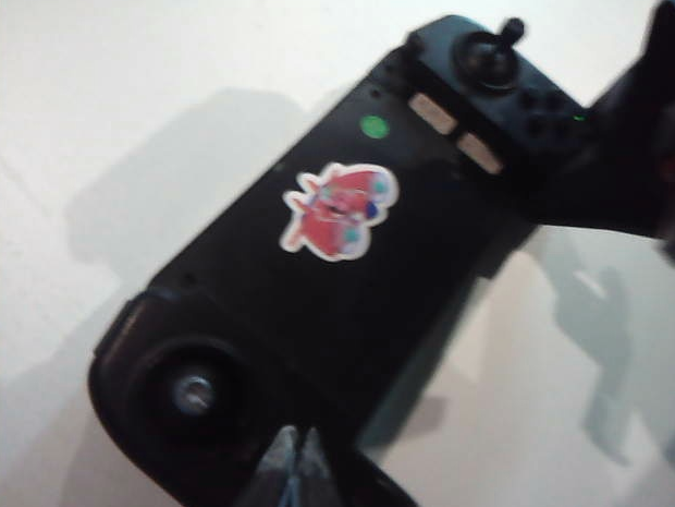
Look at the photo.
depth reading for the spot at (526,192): 20.1 cm.
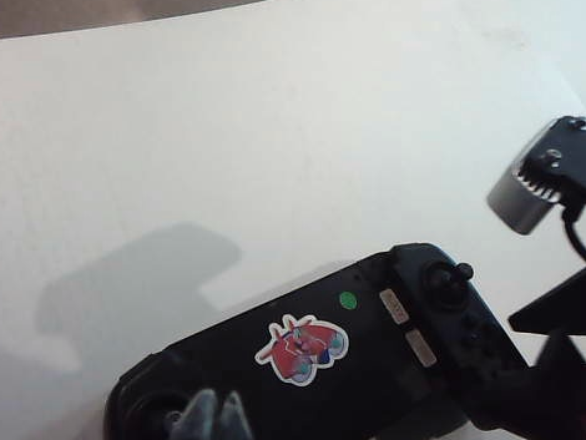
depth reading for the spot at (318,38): 42.4 cm.
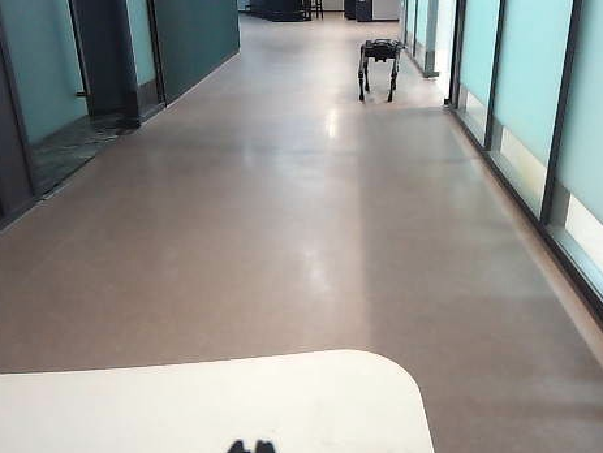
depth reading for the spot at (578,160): 184.3 cm.
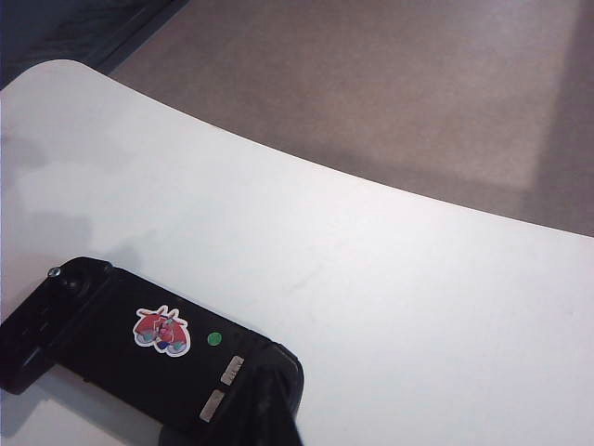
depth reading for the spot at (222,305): 34.9 cm.
